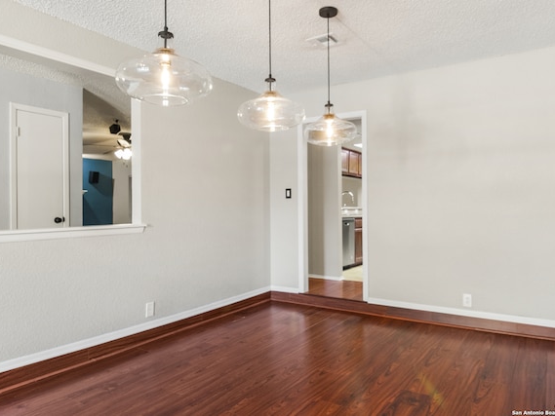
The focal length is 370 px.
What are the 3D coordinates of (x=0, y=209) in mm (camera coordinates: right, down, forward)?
(-2705, 19, 3690)

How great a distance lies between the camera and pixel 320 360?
113 inches

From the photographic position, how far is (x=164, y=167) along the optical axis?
11.9 ft

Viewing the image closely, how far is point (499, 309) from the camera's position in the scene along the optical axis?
3.53 metres

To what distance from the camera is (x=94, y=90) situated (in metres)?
4.52

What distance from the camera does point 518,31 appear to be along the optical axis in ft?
9.96

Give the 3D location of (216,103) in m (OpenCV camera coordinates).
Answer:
(-0.69, -1.17, 4.20)

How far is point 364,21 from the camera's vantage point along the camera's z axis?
2.90 m

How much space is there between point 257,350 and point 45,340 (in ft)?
5.19

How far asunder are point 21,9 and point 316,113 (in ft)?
9.86

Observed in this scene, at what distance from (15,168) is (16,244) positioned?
159 centimetres

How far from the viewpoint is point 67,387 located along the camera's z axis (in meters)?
2.52

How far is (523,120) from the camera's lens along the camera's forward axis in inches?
136

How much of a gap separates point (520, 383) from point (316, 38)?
2996mm

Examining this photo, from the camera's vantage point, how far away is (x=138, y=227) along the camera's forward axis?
133 inches

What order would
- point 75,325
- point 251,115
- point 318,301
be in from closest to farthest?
point 251,115, point 75,325, point 318,301

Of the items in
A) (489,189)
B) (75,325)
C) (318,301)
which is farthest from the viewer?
(318,301)

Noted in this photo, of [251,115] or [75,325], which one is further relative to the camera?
[75,325]

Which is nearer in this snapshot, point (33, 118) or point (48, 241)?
point (48, 241)

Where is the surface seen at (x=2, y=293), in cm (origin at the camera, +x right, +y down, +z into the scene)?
(-185, 58, 254)

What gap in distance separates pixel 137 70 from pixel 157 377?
2039 millimetres

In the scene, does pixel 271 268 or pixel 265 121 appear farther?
pixel 271 268

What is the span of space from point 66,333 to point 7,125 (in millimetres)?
2276
